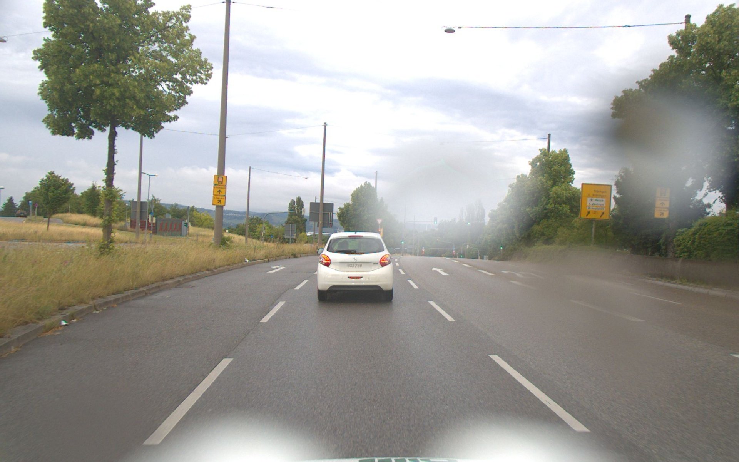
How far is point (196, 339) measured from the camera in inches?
346

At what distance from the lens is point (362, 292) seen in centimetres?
1263

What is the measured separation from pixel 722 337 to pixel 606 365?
3.61 meters

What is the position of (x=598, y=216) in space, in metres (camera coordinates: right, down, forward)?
(12.89, -0.62, 35.88)

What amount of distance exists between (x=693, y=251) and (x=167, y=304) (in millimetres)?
20234

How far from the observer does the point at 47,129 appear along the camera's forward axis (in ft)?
56.8

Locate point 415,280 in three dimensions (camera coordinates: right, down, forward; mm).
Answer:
(1258, 1601, 19829)

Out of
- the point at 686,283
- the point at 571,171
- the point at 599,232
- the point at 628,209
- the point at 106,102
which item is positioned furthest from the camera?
the point at 571,171

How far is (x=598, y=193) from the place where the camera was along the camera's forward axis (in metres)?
36.5

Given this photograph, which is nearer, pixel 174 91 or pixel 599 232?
pixel 174 91

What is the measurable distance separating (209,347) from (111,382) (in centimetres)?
200

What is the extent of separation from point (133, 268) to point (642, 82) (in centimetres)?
2224

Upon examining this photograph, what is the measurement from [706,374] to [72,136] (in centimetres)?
1641

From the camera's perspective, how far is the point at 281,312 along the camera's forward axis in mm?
11752

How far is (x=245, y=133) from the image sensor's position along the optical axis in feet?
95.8

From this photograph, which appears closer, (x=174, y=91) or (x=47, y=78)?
(x=47, y=78)

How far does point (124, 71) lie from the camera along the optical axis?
16832 millimetres

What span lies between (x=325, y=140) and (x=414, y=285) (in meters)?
44.1

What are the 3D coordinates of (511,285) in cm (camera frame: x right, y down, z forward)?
(401, 163, 1829)

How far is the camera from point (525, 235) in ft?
179

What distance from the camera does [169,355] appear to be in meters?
7.62

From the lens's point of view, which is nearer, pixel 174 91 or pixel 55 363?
pixel 55 363

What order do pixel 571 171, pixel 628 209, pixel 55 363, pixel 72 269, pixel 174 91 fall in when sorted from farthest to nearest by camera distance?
pixel 571 171 → pixel 628 209 → pixel 174 91 → pixel 72 269 → pixel 55 363
